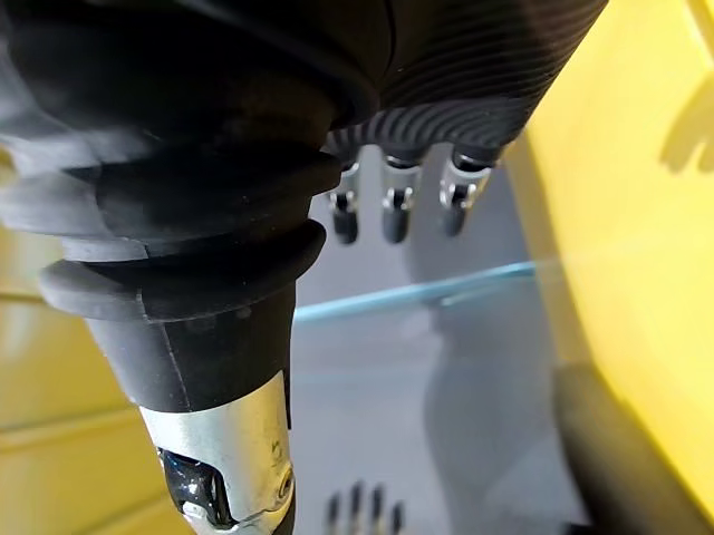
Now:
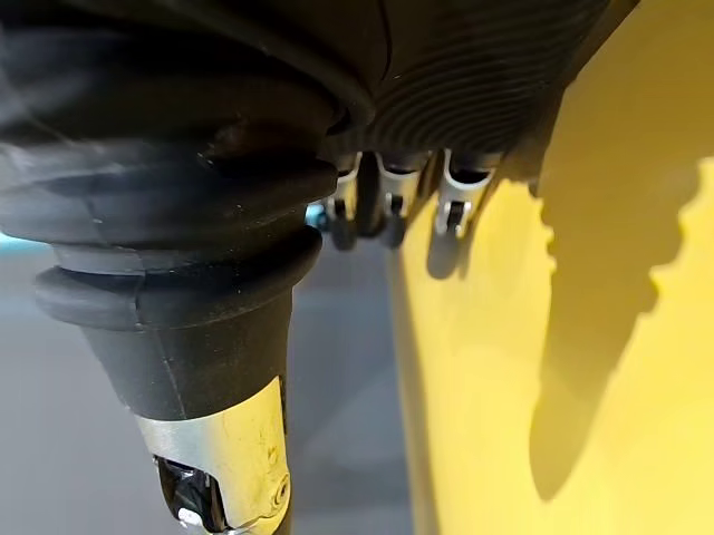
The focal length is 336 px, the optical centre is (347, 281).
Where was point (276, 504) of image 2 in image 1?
on the gripper
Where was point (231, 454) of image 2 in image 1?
moved
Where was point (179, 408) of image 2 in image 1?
on the gripper
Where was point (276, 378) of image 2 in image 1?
on the gripper
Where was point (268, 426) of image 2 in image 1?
on the gripper
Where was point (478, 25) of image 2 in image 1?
on the gripper
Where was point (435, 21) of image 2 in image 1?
on the gripper
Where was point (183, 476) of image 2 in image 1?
on the gripper
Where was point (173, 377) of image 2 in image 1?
on the gripper
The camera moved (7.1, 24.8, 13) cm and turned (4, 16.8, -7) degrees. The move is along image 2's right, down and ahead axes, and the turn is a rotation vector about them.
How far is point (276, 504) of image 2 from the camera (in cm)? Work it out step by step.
Match in image 1: it moves with the camera, so can't triangulate
Depth ≈ 9.8 cm
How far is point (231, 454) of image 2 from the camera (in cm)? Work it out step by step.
Match in image 1: it moved, so can't triangulate
Depth ≈ 8.2 cm
